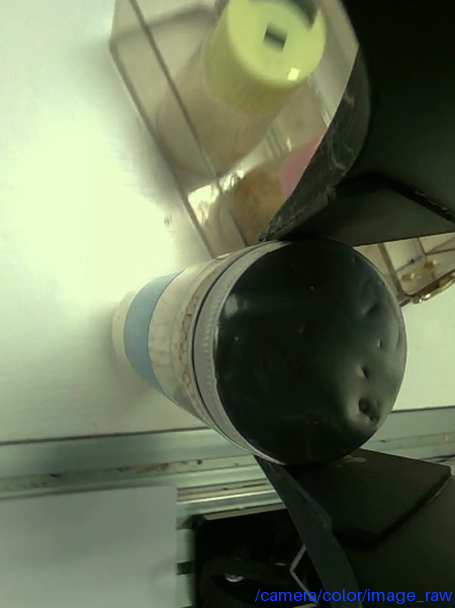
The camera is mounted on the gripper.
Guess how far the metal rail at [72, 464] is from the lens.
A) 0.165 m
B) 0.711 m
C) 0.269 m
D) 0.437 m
C) 0.269 m
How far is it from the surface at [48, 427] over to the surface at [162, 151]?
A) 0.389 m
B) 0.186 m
B) 0.186 m
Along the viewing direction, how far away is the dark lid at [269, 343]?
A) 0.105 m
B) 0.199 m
A) 0.105 m
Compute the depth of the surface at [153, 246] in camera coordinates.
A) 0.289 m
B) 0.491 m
A) 0.289 m
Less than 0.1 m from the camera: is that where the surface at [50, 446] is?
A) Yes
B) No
B) No
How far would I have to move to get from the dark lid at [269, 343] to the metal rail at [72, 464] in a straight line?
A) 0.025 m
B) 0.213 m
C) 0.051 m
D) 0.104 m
B) 0.213 m
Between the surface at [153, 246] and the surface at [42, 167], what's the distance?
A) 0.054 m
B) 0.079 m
B) 0.079 m
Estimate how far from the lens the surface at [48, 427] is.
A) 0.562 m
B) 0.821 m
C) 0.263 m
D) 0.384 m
C) 0.263 m
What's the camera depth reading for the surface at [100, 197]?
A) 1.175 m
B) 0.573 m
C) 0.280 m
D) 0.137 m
C) 0.280 m
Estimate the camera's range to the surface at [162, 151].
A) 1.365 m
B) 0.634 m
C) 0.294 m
C) 0.294 m
